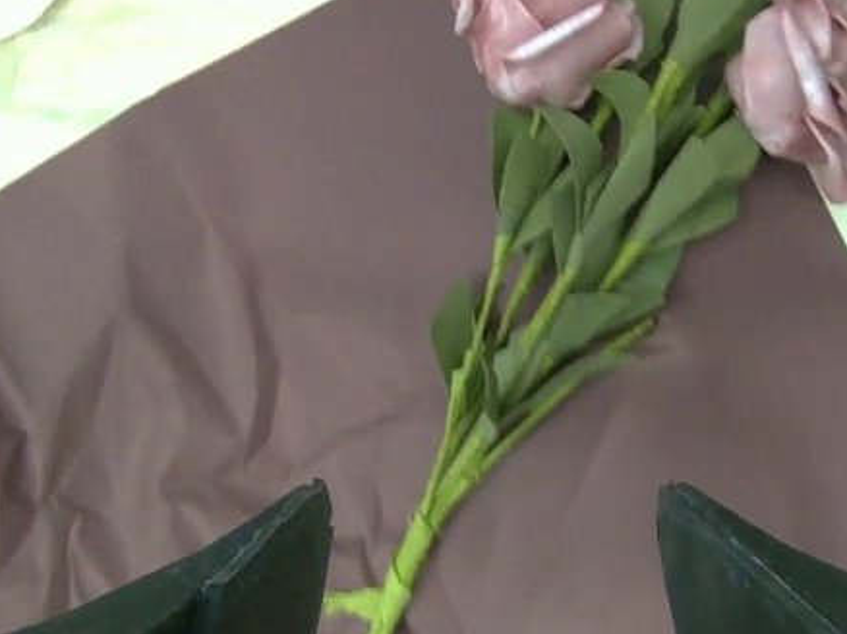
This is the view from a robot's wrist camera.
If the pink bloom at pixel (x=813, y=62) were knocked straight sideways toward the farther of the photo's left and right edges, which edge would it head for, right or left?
left

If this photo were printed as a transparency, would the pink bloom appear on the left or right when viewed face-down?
left

